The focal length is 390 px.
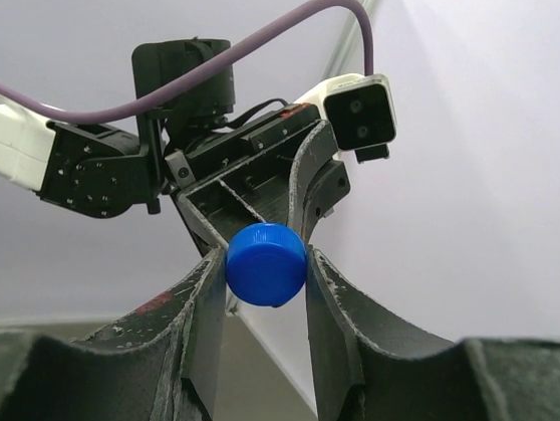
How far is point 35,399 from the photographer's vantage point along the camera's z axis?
3.4 centimetres

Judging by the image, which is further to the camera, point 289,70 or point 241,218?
point 289,70

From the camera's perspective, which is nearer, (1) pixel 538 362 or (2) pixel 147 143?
(1) pixel 538 362

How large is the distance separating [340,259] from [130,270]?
0.465 metres

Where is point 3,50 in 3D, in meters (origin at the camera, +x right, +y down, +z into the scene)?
(-0.410, -0.237, 0.571)

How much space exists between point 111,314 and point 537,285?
0.837 metres

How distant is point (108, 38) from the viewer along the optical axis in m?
0.641

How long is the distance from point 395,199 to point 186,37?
506mm

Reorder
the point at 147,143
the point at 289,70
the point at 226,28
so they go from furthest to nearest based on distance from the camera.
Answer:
1. the point at 289,70
2. the point at 226,28
3. the point at 147,143

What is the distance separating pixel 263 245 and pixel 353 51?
886mm

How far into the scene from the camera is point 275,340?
981 mm

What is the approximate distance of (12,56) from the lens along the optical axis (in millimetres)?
580

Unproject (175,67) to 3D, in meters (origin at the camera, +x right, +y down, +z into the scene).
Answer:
(-0.070, -0.095, 0.261)

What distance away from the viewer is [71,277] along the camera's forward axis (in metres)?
0.795

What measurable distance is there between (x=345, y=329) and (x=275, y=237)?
0.194ft

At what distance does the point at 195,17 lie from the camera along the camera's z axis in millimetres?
706

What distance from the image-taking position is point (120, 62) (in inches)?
26.31

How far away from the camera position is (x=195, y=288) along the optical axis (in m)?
0.104

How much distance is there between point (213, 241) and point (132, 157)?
11.1cm

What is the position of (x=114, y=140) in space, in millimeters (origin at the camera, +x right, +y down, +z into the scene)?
(-120, -51, 283)

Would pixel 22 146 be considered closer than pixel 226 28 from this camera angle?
Yes

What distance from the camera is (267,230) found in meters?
0.138

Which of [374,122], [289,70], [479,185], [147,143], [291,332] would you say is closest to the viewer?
[374,122]
